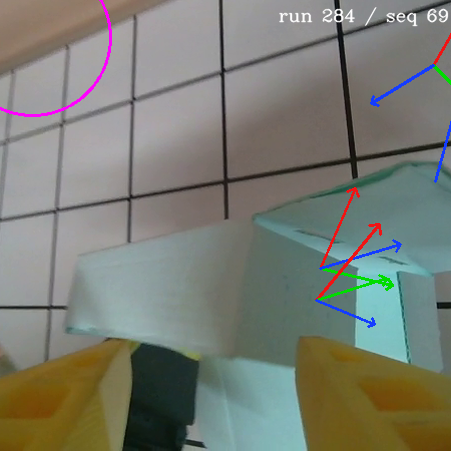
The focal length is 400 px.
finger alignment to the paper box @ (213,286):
right 0.1cm, up 0.2cm
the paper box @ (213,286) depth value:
11.6cm
